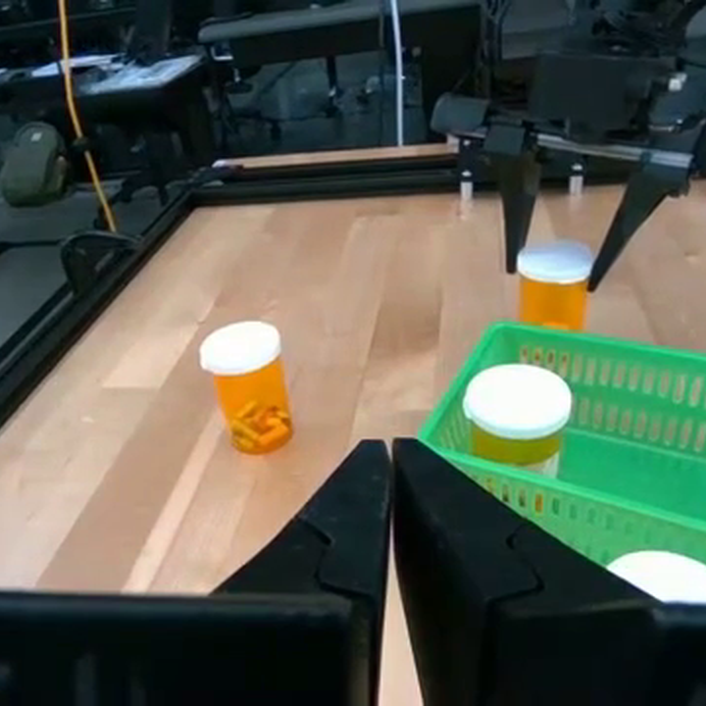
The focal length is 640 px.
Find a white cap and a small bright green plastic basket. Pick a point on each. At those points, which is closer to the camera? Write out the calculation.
White cap: pixel (518, 399), depth ≈ 27.9 cm
Small bright green plastic basket: pixel (697, 467), depth ≈ 31.9 cm
Depths: 27.9 < 31.9
Answer: white cap
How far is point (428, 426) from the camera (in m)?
0.29
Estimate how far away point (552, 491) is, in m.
0.26
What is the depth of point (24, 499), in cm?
36.5
